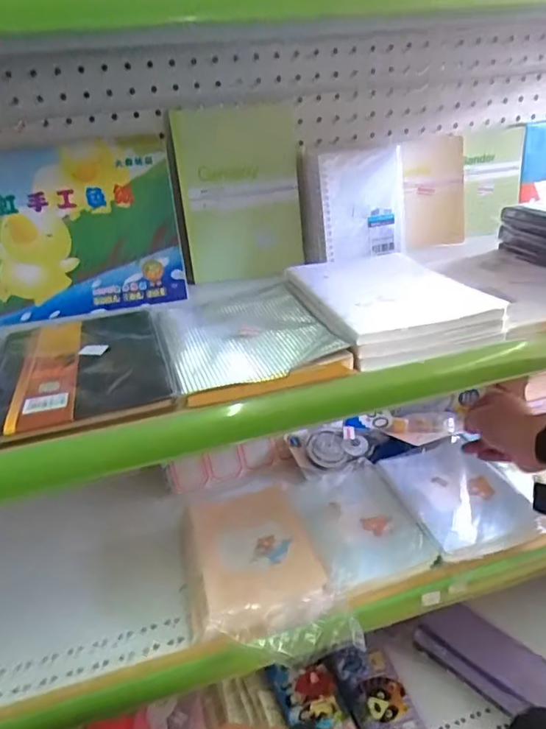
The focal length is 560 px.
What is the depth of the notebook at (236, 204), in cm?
71.0
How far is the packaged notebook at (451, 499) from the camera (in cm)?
70.2
